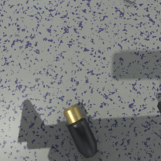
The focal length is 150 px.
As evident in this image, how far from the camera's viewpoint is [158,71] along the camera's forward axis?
138 mm

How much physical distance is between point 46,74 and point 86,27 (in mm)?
60

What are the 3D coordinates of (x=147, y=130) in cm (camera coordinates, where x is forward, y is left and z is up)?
(13.0, -6.1, -4.5)

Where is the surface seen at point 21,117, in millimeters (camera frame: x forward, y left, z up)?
(128, 51, -32)

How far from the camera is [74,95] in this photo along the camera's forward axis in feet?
0.43

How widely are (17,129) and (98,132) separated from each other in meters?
0.07

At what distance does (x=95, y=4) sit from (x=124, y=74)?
0.250 feet

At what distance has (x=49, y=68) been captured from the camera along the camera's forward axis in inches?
5.30

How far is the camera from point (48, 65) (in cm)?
13.5

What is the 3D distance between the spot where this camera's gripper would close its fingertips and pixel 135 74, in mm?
69

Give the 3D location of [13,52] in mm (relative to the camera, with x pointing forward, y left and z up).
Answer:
(135, 62, 26)

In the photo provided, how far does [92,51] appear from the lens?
13.9cm

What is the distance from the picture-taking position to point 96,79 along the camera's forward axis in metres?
0.14

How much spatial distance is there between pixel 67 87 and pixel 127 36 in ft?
0.25

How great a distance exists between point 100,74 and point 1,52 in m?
0.09

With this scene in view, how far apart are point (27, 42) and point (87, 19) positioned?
6.2 centimetres

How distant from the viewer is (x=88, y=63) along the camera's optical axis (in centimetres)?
13.7

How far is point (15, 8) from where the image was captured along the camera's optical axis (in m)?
0.14

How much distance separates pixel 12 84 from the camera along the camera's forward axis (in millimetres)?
131

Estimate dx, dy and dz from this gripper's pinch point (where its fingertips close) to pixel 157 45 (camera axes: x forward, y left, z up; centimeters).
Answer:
(4.2, -7.8, 5.3)
